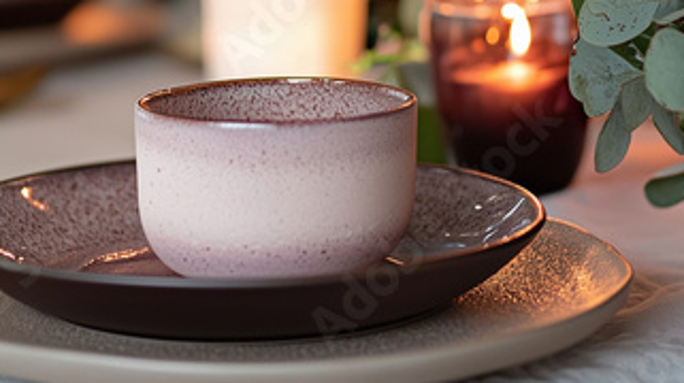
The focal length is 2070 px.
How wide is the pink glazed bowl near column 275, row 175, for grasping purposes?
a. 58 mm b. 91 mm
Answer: b
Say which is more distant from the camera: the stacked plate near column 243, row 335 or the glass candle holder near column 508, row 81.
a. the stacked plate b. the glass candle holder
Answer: b
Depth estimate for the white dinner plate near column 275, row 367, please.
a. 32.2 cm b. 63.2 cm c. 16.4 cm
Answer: b
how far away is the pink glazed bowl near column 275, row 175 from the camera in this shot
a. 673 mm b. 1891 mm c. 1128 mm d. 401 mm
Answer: a
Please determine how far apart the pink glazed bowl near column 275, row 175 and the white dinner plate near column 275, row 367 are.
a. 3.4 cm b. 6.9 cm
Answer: b
